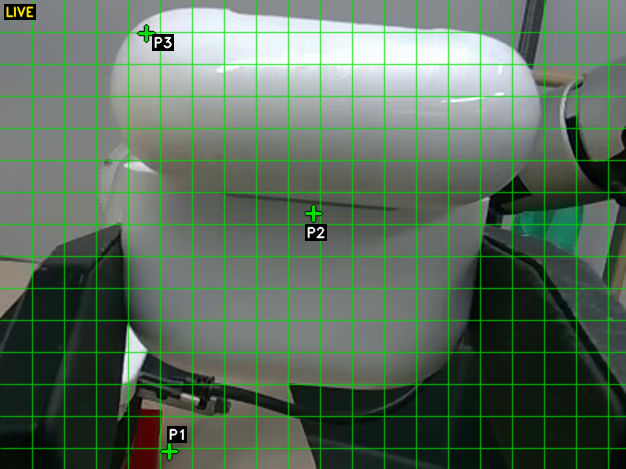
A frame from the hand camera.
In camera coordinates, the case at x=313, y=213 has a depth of 9 centimeters.
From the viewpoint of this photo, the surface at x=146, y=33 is 7 centimeters away.
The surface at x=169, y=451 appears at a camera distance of 38 centimeters.
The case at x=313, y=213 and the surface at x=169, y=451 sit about 33 centimeters from each other.
